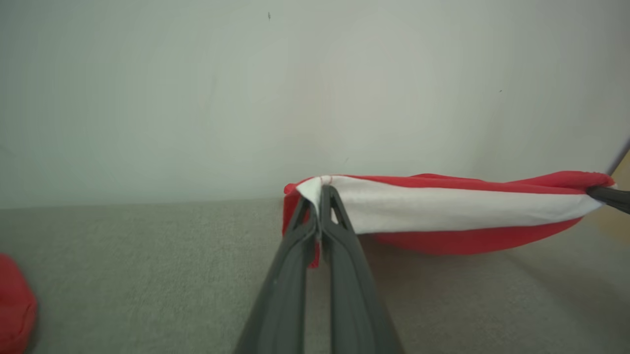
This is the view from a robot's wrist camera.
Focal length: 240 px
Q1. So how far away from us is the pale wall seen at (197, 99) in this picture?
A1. approx. 0.371 m

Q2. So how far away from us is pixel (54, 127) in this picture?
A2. approx. 0.323 m

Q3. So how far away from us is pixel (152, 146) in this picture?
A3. approx. 0.378 m

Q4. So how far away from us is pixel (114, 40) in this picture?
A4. approx. 0.307 m

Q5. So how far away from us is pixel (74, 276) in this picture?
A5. approx. 0.164 m

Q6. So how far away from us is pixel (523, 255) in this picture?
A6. approx. 0.299 m

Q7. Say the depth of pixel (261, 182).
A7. approx. 0.467 m

